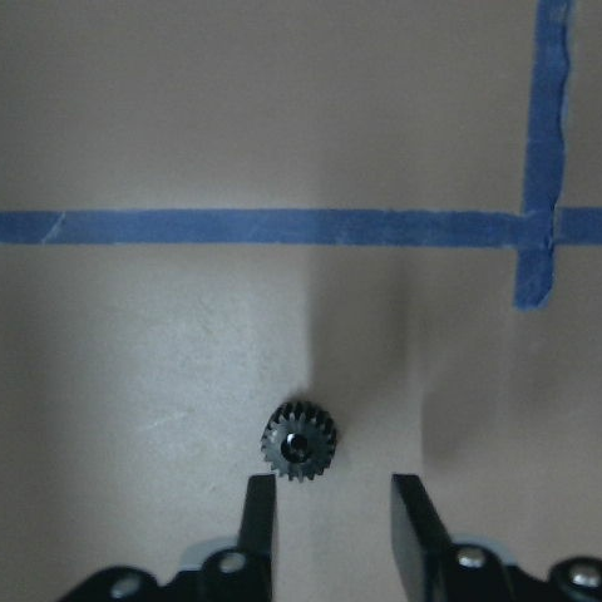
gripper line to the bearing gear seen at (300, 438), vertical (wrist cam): 1.8 cm up
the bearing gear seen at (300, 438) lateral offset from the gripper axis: 0.9 cm to the left
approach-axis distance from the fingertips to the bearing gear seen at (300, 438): 1.2 cm
